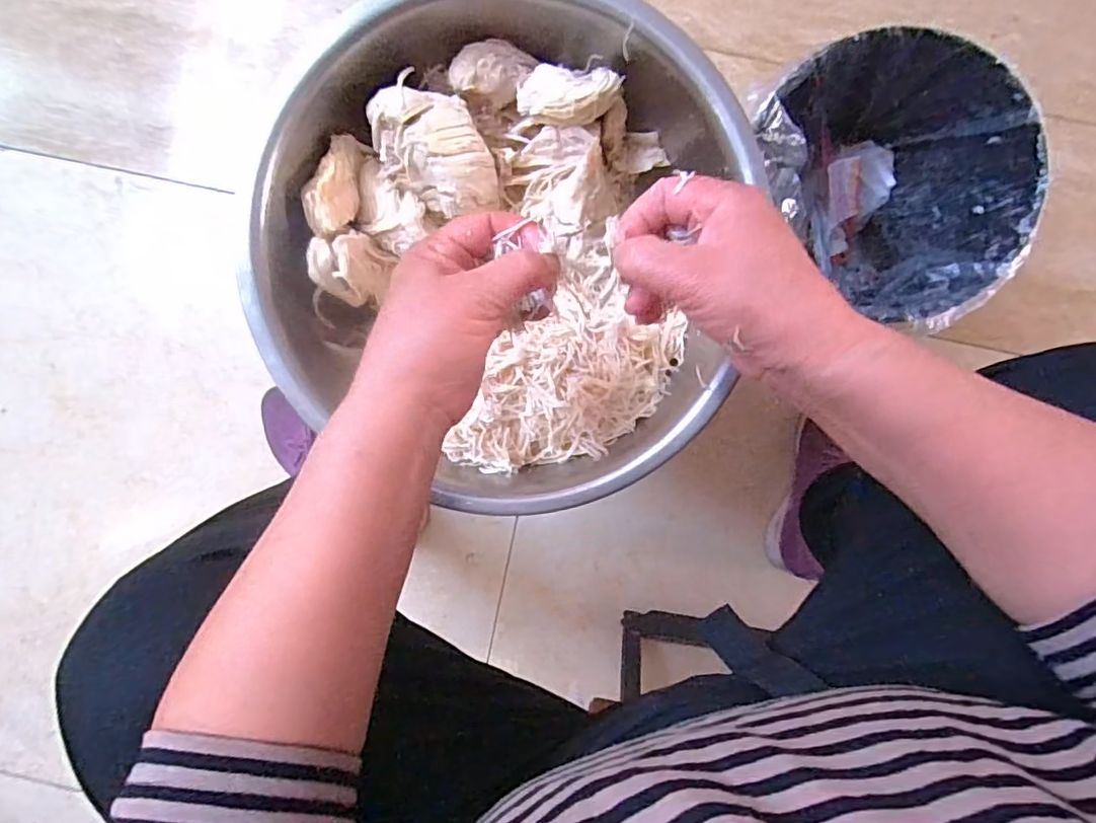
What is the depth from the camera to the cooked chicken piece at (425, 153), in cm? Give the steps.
Edge pixels: (406, 69), (480, 211)
True span across the view ≈ 10.7 cm
Apparent span = sqrt((480 - 406)^2 + (211 - 69)^2) = 160 px
Focal length ≈ 590 px
Distance = focal length * true span / apparent span = 590 * 10.7 / 160 = 39.5 cm
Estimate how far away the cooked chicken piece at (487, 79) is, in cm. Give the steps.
Edge pixels: (452, 59), (516, 98)
True span across the view ≈ 5.1 cm
Apparent span = sqrt((516 - 452)^2 + (98 - 59)^2) = 75 px
Distance = focal length * true span / apparent span = 590 * 5.1 / 75 = 40.1 cm
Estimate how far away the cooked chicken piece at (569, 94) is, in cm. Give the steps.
Edge pixels: (517, 89), (620, 95)
True span across the view ≈ 6.8 cm
Apparent span = sqrt((620 - 517)^2 + (95 - 89)^2) = 103 px
Distance = focal length * true span / apparent span = 590 * 6.8 / 103 = 39.0 cm
